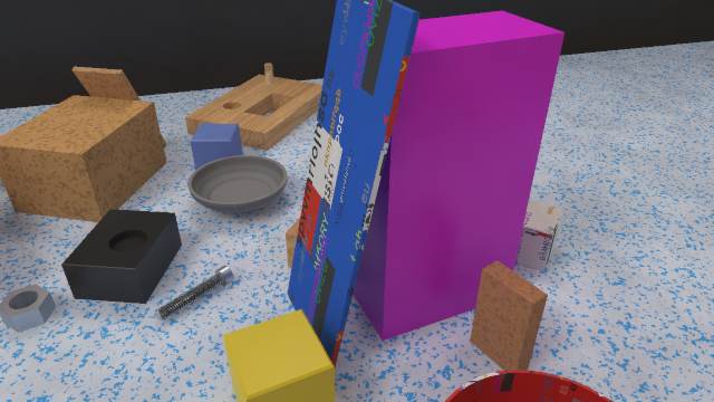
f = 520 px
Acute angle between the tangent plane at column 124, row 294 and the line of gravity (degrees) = 0
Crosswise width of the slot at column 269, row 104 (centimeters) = 3.0
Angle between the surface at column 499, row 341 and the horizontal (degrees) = 90
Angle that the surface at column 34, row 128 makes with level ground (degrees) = 0
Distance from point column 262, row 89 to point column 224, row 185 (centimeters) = 19.8
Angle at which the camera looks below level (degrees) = 33
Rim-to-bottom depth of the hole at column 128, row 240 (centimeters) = 0.6
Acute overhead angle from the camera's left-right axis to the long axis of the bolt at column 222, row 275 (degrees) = 49
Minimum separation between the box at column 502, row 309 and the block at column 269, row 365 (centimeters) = 9.5
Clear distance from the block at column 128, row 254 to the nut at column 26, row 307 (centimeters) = 1.1
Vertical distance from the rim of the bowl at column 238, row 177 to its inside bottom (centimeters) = 1.7
